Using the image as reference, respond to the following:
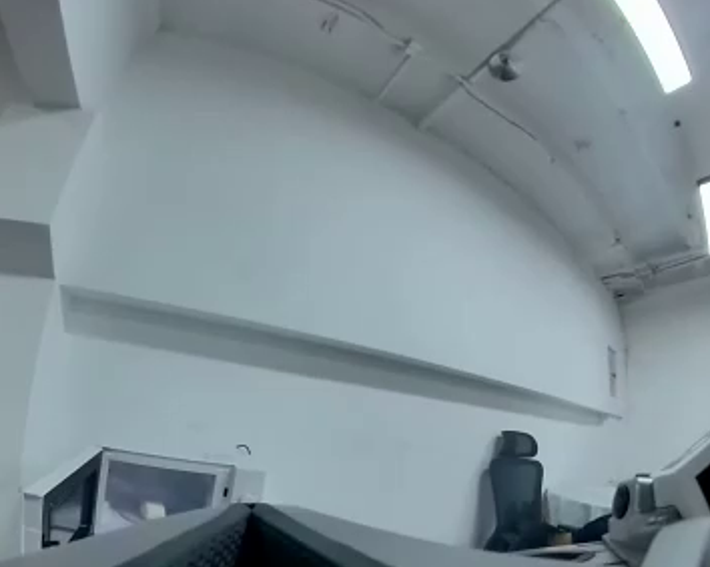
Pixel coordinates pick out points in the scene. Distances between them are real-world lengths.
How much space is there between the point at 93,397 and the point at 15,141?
38.54 inches

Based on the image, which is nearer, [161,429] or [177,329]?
[161,429]

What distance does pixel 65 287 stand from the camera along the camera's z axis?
0.71m

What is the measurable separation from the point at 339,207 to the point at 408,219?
402 millimetres

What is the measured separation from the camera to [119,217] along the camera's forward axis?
871 mm

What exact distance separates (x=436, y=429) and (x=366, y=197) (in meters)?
1.22

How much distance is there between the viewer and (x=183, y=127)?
3.773ft

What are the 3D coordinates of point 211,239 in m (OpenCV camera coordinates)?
(-0.503, -0.179, 1.029)

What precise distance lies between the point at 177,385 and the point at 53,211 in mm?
738

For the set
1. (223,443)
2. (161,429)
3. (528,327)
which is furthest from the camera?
(528,327)

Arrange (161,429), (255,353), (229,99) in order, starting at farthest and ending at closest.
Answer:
(229,99) > (255,353) > (161,429)

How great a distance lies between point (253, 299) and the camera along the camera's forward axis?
1035 mm

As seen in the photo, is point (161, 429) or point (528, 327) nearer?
point (161, 429)

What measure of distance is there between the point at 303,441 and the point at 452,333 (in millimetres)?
889

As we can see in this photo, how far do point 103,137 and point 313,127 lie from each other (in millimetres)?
985

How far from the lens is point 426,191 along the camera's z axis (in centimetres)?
182.5

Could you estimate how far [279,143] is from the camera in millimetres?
1380

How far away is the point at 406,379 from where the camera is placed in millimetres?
1498

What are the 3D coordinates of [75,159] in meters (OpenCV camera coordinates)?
(-0.833, -0.469, 0.704)

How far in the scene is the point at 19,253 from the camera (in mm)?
581

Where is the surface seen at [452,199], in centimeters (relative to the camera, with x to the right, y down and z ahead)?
(59.6, -51.4, 195.1)

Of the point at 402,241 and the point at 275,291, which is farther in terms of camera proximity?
the point at 402,241

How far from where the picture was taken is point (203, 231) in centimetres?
102.4
